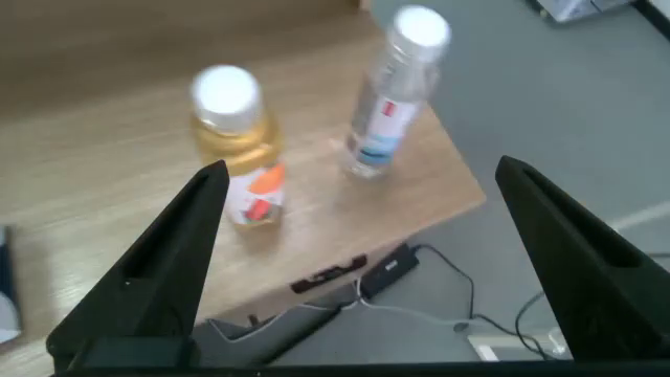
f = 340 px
distance from camera to the surface at (248,339)? [centimeters]
About 95.8 centimeters
Estimate the true distance between the surface at (332,137) and the surface at (586,114). [centimeters]
About 173.9 centimeters
Tell me how far it is between the surface at (580,140) and the surface at (590,291). [centimeters]
About 186.2 centimeters
What's the 3D distance the surface at (293,228) to the surface at (497,234)? [centimeters]
About 108.6 centimeters
Depth of the surface at (293,228) from the viewer? [centimeters]
About 39.5 centimeters
Range to the surface at (590,291)? [centimeters]
About 7.8 centimeters
How far is the surface at (580,140) from where the picture was taken? [centimeters]
About 157.4 centimeters
